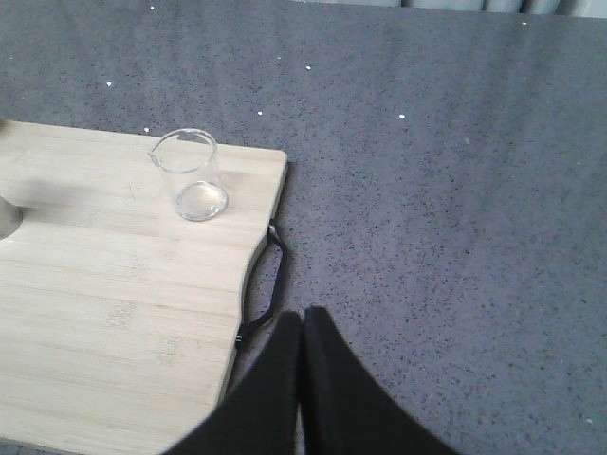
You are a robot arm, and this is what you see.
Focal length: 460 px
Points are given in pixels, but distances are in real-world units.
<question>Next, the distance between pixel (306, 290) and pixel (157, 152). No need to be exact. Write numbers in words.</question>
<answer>Sixteen centimetres</answer>
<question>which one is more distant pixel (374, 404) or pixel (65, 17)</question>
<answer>Pixel (65, 17)</answer>
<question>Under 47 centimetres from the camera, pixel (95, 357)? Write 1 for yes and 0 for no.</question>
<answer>1</answer>
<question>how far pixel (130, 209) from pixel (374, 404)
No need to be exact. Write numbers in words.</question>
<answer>Thirty-six centimetres</answer>
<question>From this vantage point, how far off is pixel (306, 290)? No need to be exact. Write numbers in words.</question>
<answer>Thirty-six centimetres</answer>
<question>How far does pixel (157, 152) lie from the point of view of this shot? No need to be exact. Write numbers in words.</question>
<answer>Thirty-eight centimetres</answer>
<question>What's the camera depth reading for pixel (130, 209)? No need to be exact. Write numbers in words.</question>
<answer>Thirty-nine centimetres</answer>
